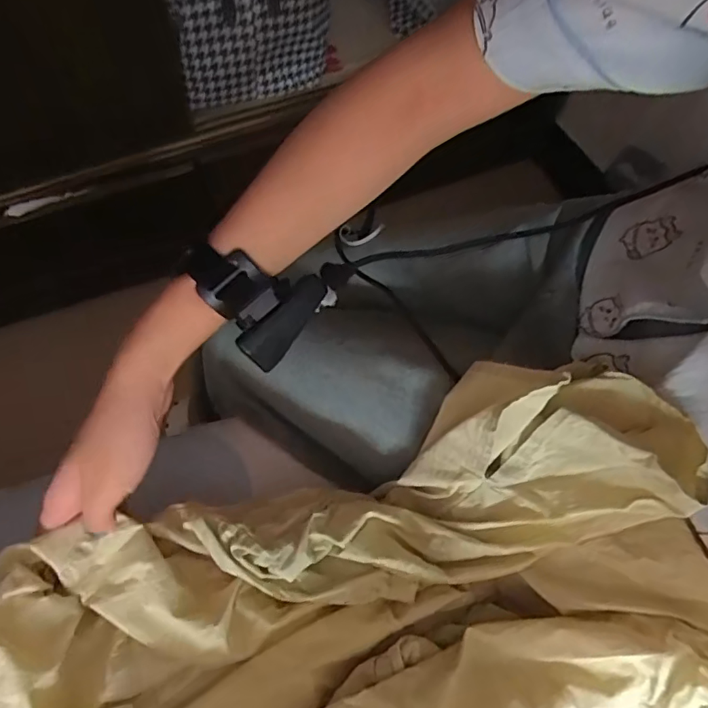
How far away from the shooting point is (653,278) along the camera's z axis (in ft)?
1.244

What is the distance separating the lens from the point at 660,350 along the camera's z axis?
35.2 centimetres

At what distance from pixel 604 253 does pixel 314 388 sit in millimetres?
262

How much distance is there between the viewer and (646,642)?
1.059 feet

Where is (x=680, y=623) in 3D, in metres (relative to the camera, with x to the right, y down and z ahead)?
(0.188, 0.156, 0.317)

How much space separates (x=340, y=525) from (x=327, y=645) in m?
0.071

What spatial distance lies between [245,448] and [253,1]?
2.801ft

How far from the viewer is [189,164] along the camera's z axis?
96.0cm

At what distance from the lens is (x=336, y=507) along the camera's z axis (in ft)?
1.229

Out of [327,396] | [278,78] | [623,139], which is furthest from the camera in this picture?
[278,78]

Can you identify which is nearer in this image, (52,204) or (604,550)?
(604,550)

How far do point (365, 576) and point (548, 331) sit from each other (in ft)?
0.754

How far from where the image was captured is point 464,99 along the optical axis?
285 millimetres

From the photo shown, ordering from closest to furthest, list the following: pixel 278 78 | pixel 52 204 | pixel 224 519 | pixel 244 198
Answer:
pixel 244 198, pixel 224 519, pixel 52 204, pixel 278 78

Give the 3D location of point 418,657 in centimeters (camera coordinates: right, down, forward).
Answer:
(4.0, 19.1, 33.9)

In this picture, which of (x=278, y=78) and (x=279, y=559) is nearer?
(x=279, y=559)

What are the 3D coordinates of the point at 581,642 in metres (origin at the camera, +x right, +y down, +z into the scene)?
(0.139, 0.176, 0.334)

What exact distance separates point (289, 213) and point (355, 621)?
26.4 centimetres

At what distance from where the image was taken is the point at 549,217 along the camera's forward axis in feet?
1.449

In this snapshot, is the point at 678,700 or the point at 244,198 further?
the point at 678,700

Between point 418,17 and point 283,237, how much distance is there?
1.025 m

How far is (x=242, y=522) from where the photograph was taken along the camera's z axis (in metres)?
0.360

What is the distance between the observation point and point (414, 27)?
109.1cm
